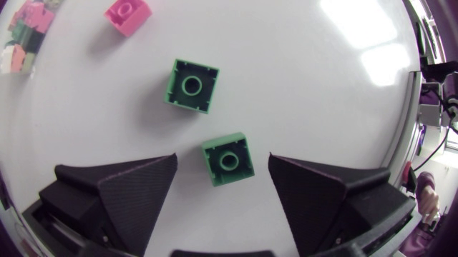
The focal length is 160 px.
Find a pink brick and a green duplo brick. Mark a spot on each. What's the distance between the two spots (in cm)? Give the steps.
Pink brick: pixel (127, 13), depth ~ 9.8 cm
Green duplo brick: pixel (226, 153), depth ~ 11.2 cm
Difference across the image ~ 13.8 cm
Depth difference = 11.2 - 9.8 = 1.4 cm
Total distance = sqrt(difference across the image**2 + depth difference**2) = sqrt(13.8**2 + 1.4**2) = 13.9 cm
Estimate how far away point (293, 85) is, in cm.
13.4
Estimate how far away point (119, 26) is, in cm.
9.7
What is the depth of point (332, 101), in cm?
13.9
